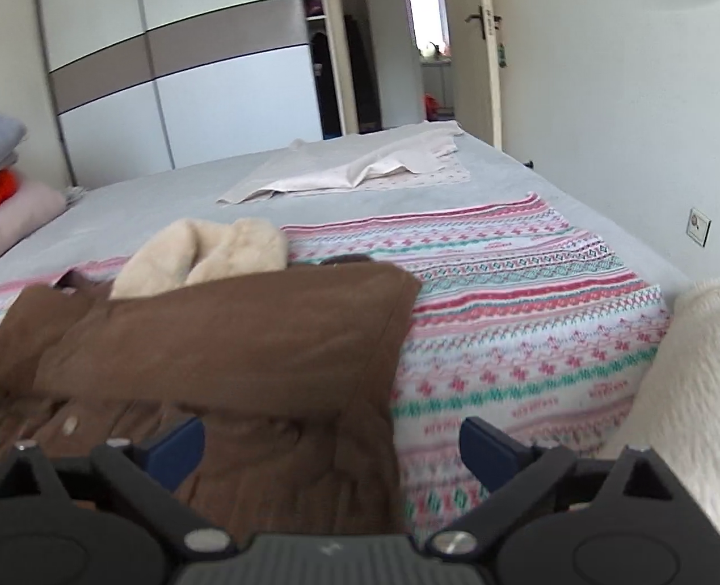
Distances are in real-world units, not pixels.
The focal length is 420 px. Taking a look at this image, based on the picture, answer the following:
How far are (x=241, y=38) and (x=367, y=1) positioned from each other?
1.99 metres

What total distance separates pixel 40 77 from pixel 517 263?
8.996 ft

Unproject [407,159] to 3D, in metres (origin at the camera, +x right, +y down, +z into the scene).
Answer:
(0.107, -0.298, 0.912)

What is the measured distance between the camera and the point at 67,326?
0.45m

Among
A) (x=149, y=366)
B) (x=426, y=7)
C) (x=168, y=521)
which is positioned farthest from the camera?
(x=426, y=7)

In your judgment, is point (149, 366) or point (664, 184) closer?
point (149, 366)

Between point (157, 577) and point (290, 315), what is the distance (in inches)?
13.48

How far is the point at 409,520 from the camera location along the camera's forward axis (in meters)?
0.23

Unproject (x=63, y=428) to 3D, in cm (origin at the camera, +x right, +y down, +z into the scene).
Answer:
(-26.6, 11.8, 29.8)

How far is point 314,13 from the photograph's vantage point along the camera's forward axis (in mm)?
1841

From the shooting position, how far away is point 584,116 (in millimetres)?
1360

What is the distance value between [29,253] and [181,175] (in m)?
0.59

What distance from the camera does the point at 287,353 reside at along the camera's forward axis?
0.34 m

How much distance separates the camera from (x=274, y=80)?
1.98 metres

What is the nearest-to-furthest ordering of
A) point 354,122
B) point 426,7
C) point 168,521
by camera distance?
point 168,521, point 354,122, point 426,7

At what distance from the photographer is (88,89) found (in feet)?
6.17

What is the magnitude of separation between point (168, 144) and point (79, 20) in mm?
1041

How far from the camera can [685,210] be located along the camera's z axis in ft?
3.19

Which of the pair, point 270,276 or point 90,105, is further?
point 90,105

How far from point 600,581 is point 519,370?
30.8cm

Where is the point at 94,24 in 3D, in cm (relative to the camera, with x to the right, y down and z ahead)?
(-145.8, -157.9, 169.5)

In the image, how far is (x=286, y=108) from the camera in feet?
6.73

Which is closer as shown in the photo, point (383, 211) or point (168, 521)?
point (168, 521)
